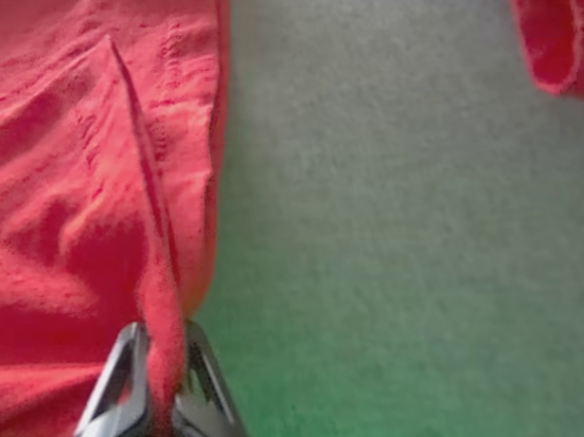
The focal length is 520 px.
the spot at pixel (x=253, y=311) distance to camera (mm):
131
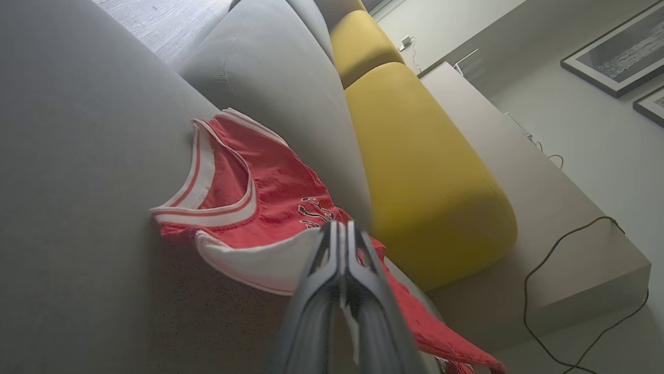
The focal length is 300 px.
the spot at pixel (x=464, y=31) distance to camera (mm):
1761
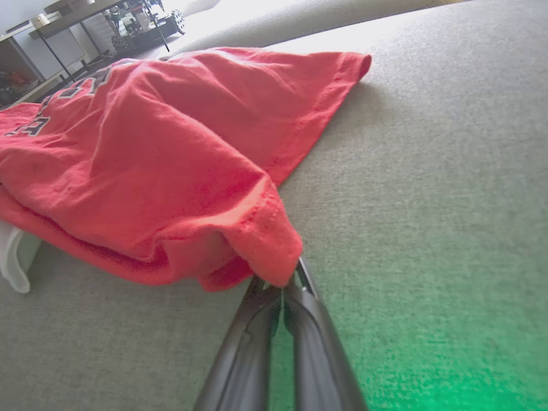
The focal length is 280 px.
the spot at pixel (x=403, y=325) distance to camera (mm):
87
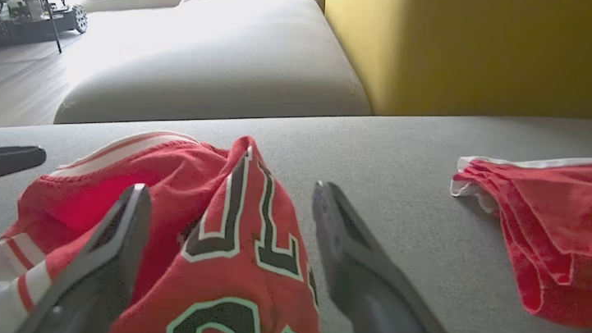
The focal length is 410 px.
the spot at pixel (x=589, y=118) distance to camera (mm):
584
